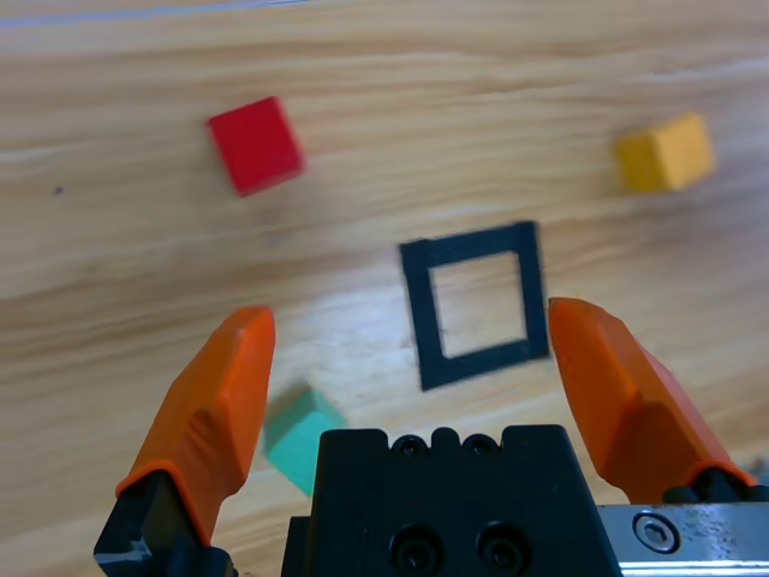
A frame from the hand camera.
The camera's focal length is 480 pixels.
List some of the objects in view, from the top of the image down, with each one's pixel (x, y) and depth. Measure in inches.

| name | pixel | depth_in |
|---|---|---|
| red cube | [258, 149] | 9.7 |
| yellow cube | [677, 154] | 11.9 |
| black square frame | [418, 256] | 12.4 |
| teal cube | [291, 436] | 10.5 |

